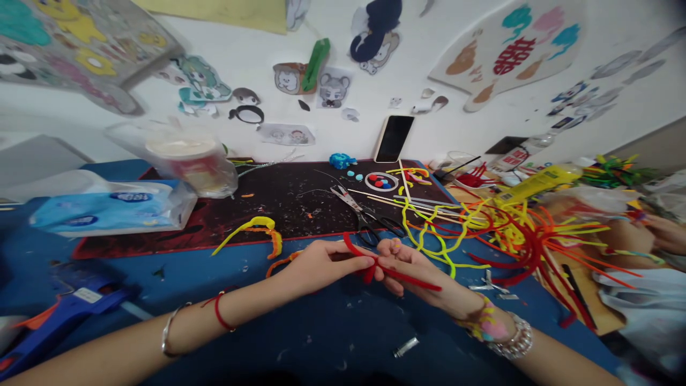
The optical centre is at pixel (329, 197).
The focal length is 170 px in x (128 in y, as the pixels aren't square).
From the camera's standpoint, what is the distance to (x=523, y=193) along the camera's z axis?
0.498 m

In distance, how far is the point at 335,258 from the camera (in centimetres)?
23.7

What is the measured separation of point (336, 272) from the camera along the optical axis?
184mm

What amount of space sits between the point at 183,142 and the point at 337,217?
283mm

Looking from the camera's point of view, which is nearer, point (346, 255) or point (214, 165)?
point (346, 255)

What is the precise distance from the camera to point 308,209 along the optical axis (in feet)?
1.152

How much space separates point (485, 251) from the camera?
34.5 cm

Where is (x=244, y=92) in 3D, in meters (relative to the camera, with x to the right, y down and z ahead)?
(-0.167, -0.272, 0.331)

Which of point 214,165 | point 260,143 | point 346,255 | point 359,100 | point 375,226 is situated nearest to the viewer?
point 346,255

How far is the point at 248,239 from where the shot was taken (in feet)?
0.956

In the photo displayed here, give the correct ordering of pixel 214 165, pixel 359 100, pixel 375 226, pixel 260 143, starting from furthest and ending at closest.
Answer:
1. pixel 260 143
2. pixel 359 100
3. pixel 375 226
4. pixel 214 165

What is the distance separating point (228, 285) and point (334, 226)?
197 mm

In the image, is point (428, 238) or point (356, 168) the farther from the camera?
point (356, 168)

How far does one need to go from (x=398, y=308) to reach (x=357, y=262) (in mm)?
140

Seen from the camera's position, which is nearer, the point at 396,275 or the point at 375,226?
the point at 396,275

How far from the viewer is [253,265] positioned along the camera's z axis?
0.263 metres

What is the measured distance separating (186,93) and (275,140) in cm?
18.8

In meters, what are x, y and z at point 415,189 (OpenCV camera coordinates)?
(0.225, -0.027, 0.448)

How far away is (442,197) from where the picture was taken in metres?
0.447

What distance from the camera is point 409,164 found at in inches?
21.49

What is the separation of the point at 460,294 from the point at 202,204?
0.440 m

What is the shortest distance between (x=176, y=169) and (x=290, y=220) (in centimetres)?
20.7

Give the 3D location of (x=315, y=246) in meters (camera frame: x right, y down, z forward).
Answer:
(-0.018, 0.080, 0.209)
